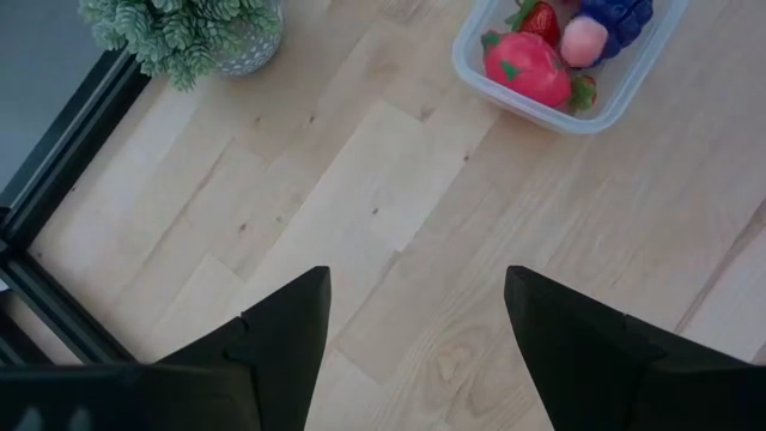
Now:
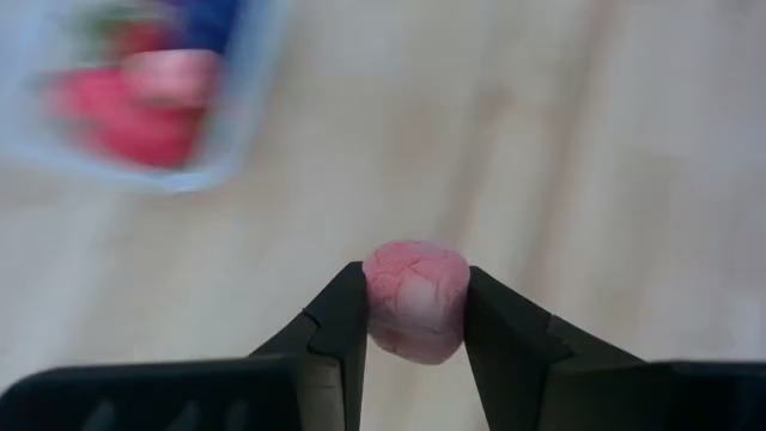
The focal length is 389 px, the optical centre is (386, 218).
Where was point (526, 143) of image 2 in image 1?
out of view
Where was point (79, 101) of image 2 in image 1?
[533, 55]
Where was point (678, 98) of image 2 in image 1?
out of view
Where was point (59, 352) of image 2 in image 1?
[438, 222]
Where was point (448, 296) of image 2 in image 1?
out of view
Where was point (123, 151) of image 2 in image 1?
[546, 96]
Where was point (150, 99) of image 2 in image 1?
[581, 64]
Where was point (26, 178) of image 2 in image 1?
[440, 100]
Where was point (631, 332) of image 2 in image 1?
out of view
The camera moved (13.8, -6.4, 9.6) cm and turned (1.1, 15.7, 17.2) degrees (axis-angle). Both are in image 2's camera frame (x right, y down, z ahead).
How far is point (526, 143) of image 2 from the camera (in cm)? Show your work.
Same point in image 1: out of view, so can't triangulate
Depth by eye ≈ 24.4 cm
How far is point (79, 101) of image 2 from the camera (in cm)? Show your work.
Same point in image 1: (533, 55)
Lens distortion: small
With the camera's turn undone = (533, 55) rotated by (-1.1, -15.7, -17.2) degrees = (371, 52)
Parallax in x = 371 - 79 = 292 px
Pixels from centre = 371 - 386 = -15 px
Depth = (focal length · move right - pixels from centre · move ahead) / parallax = (389 · 13.8 - (-15) · 9.6) / 292 = (5368.2 - (-144)) / 292 = 5512.2 / 292 = 18.9 cm
